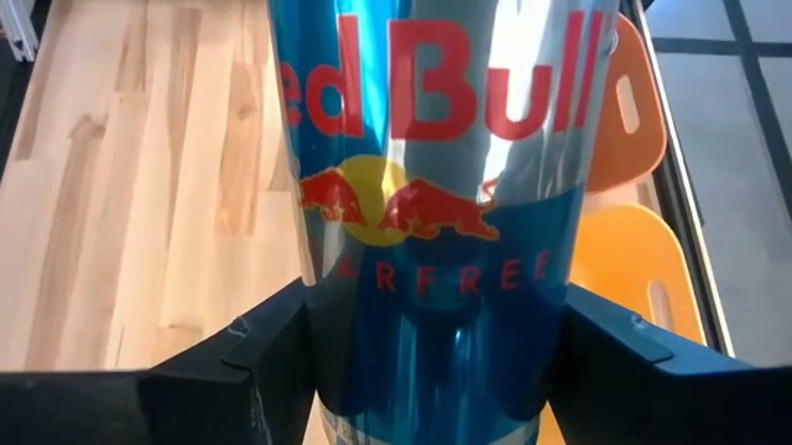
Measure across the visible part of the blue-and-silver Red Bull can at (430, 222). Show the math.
Real size ≈ 4.9 cm
Endpoints: (300, 222), (577, 222)
Size in the image = 577 - 300 = 277 px
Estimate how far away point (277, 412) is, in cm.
6.7
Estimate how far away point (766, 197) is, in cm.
137.5
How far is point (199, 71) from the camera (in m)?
0.478
